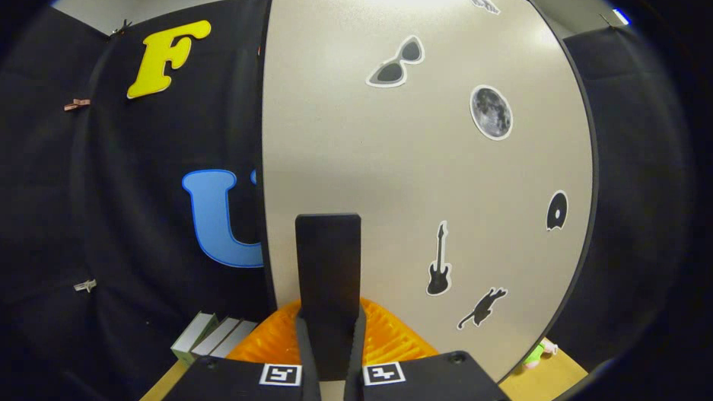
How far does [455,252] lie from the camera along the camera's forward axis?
0.158 meters

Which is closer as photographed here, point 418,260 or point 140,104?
point 418,260

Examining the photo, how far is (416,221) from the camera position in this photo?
0.151 meters

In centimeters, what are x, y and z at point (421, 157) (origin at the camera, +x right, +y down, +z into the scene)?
(4.0, -3.0, 14.6)

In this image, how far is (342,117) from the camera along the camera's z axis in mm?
137

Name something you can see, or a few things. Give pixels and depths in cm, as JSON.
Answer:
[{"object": "beige cabinet door", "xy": [374, 160], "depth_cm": 14.3}]

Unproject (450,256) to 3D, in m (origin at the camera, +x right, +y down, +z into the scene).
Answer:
(0.064, 0.043, 0.158)

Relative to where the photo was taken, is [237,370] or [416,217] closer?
[237,370]

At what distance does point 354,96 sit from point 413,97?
3.7 centimetres

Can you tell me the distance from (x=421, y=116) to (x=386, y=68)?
4.1cm

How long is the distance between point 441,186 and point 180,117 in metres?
0.450

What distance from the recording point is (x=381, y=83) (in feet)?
0.449

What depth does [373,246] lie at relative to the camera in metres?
0.150

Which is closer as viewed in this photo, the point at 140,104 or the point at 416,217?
the point at 416,217

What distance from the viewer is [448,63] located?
0.141 meters

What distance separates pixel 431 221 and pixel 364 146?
0.218 feet

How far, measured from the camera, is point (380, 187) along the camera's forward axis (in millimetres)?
146

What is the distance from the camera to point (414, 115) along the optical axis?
142 mm
